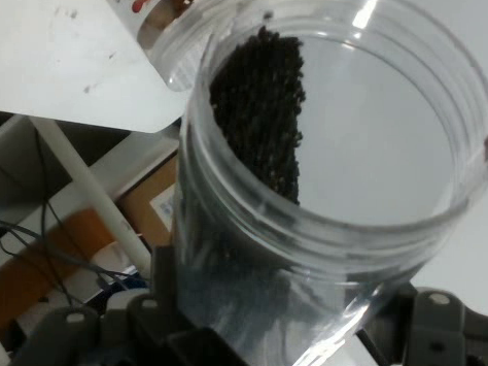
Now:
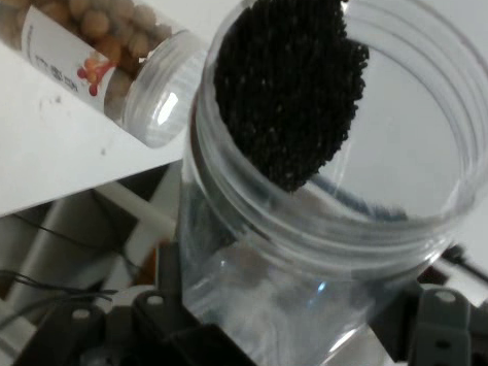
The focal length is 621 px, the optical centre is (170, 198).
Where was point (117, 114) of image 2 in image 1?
[150, 44]
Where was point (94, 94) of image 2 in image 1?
[136, 10]
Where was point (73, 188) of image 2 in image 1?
[45, 112]
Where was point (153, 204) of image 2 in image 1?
[92, 170]
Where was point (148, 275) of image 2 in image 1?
[63, 235]
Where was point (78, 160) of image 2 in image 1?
[62, 86]
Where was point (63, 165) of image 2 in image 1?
[46, 84]
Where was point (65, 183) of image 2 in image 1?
[40, 103]
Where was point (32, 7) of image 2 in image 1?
out of view
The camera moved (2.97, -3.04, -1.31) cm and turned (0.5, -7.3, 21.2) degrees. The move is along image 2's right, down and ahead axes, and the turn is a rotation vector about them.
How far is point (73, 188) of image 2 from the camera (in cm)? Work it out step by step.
Same point in image 1: (45, 112)
Lens distortion: small
Without the rotation = (45, 112) rotated by (-0.5, 7.3, -21.2) degrees = (103, 155)
Disparity in y = 155 - 188 = -33 px
Pixels from centre = 155 - 198 = -43 px
Depth = (focal length * move down - pixels from centre * move ahead) / disparity = (621 * (-3.04) - (-43) * (-1.31)) / (-33) = (-1887.84 - 56.33) / (-33) = -1944.17 / (-33) = 58.9 cm
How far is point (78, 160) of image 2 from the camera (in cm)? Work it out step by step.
Same point in image 1: (62, 86)
Lens distortion: small
Without the rotation = (62, 86) rotated by (-0.5, 7.3, -21.2) degrees = (109, 125)
Disparity in y = 125 - 160 = -35 px
Pixels from centre = 125 - 198 = -73 px
Depth = (focal length * move down - pixels from centre * move ahead) / disparity = (621 * (-3.04) - (-73) * (-1.31)) / (-35) = (-1887.84 - 95.63) / (-35) = -1983.47 / (-35) = 56.7 cm
